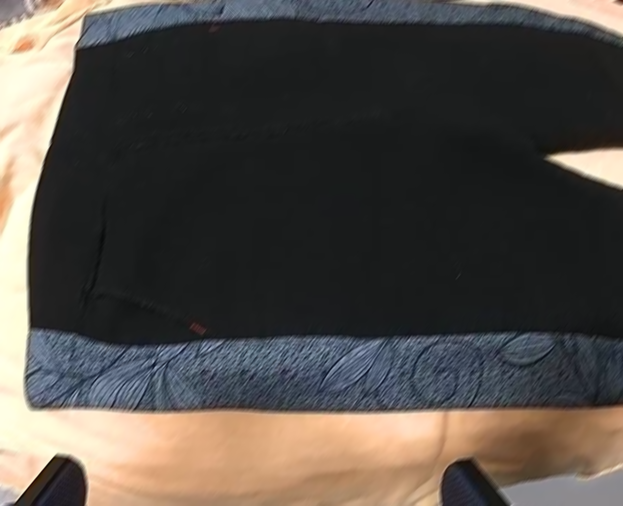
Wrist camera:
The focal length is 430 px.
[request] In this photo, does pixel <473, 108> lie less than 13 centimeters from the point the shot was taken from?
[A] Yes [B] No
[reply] [B] No
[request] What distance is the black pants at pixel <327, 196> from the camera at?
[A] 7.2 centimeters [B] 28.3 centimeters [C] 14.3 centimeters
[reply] [B] 28.3 centimeters
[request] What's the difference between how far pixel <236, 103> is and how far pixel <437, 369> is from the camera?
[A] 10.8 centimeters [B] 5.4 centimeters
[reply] [B] 5.4 centimeters
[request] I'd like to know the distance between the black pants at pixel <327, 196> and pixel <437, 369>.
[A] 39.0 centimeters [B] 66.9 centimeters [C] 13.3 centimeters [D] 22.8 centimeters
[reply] [C] 13.3 centimeters
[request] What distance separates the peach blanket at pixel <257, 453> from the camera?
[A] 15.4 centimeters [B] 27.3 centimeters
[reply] [B] 27.3 centimeters
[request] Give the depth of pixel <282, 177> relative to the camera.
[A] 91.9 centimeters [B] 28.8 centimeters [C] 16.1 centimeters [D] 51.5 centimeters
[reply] [B] 28.8 centimeters
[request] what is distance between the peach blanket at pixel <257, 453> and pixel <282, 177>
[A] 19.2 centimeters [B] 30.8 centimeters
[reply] [A] 19.2 centimeters
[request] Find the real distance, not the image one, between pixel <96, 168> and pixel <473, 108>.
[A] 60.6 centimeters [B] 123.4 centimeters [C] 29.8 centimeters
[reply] [C] 29.8 centimeters
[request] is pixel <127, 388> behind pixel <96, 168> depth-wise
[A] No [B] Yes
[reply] [A] No
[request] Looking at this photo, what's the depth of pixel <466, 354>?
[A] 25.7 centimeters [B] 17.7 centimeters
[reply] [A] 25.7 centimeters
